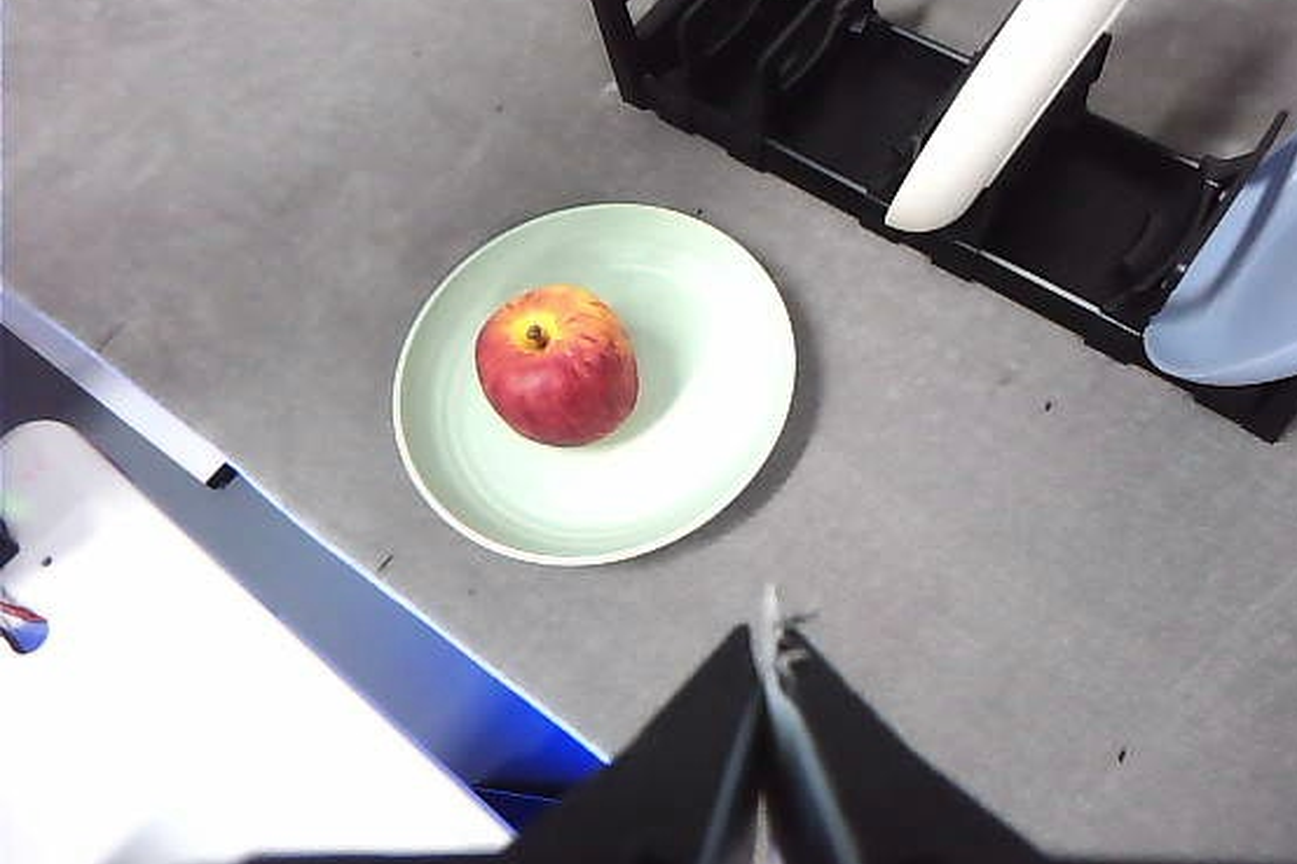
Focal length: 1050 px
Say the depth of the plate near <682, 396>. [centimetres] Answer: Its depth is about 53 cm.
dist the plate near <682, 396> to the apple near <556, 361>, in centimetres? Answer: It's about 8 cm.
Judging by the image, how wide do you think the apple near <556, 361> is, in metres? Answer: I'd put it at 0.07 m.
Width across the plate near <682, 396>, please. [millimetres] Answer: Around 197 mm, I'd say.
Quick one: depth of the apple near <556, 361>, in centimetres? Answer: About 47 cm from the camera.
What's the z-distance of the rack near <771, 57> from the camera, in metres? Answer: It's 0.52 m away.
